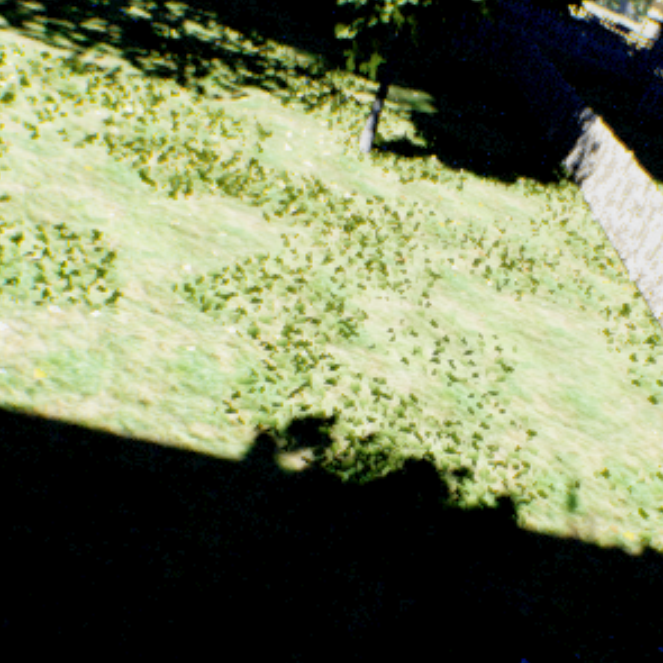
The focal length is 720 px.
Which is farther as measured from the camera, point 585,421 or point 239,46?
point 239,46

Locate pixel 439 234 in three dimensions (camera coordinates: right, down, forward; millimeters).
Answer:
(1538, -1334, 9882)

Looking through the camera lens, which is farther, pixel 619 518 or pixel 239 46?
pixel 239 46

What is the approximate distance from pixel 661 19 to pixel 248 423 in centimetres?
7393

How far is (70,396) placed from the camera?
544cm

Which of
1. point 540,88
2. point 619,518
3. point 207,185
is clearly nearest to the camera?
point 619,518

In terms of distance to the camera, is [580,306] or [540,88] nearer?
[580,306]

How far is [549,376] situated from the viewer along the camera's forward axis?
25.0 feet

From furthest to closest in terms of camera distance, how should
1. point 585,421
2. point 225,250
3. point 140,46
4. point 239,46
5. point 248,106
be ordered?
point 239,46
point 140,46
point 248,106
point 225,250
point 585,421

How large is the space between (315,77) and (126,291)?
33.9 ft

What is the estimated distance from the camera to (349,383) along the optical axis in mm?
6493

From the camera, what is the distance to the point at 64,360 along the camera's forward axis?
574 cm

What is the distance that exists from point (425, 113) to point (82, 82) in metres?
7.56

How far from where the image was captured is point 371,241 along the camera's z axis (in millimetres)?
9149

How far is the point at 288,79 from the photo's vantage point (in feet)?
49.4

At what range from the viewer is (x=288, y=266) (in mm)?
7843

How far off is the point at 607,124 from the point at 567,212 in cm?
1094

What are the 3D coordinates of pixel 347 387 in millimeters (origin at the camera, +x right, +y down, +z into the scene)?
(176, 502, 6428)

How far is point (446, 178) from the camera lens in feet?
39.8

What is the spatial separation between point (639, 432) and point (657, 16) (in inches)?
2859

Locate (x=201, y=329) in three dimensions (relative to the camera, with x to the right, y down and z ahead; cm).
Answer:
(-108, -1, 656)

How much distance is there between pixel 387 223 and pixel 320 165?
1.71m

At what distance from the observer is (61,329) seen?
238 inches
